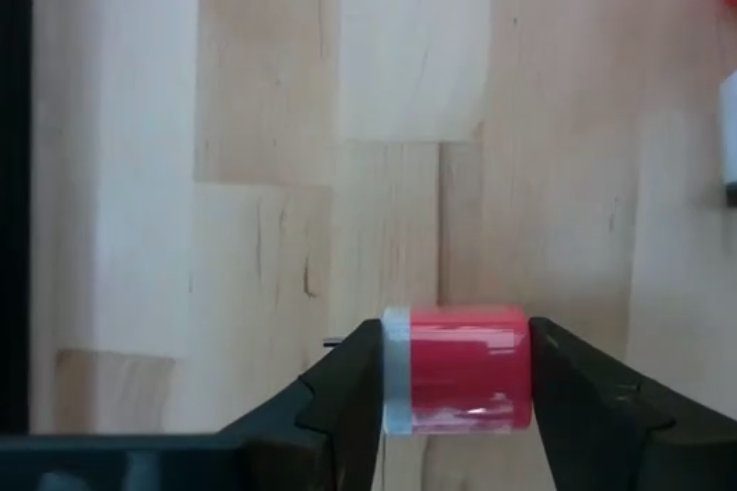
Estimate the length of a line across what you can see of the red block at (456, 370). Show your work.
Actual size ≈ 2.7 cm
Edges: (455, 308), (458, 433)
Apparent size = √((458 − 455)² + (433 − 308)²) = 125 px
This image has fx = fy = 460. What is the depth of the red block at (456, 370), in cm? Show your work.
Distance = focal length × actual size / apparent size = 460 × 2.7 / 125 = 9.9 cm
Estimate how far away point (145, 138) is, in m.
0.137
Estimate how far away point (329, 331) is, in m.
0.135
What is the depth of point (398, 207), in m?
0.132
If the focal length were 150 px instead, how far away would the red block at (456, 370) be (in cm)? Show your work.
Distance = focal length × actual size / apparent size = 150 × 2.7 / 125 = 3.2 cm
